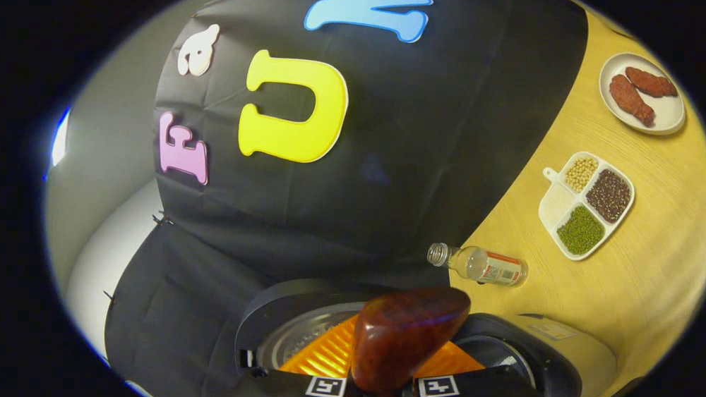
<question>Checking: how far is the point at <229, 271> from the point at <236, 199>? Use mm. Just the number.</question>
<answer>323</answer>
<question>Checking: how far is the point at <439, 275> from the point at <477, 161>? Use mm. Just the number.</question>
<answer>371</answer>
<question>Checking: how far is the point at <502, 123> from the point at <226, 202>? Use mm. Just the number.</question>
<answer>842</answer>
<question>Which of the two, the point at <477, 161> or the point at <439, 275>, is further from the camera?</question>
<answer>point at <439, 275></answer>
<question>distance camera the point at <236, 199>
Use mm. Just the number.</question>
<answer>670</answer>
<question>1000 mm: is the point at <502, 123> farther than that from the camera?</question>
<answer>No</answer>
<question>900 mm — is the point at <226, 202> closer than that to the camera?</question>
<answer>Yes</answer>
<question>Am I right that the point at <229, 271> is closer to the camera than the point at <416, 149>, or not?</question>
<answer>No</answer>
